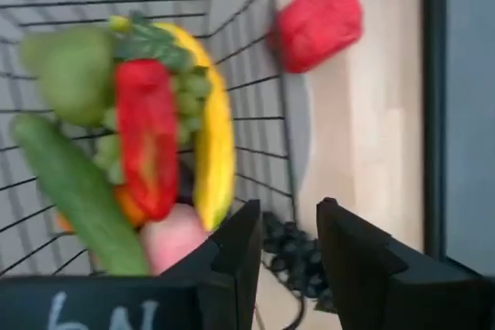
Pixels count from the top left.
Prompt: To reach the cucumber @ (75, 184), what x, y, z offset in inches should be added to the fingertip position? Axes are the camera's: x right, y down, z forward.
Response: (-5.5, -0.2, 3.9)

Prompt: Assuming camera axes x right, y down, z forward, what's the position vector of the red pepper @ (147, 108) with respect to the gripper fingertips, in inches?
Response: (-3.1, -2.1, 2.8)

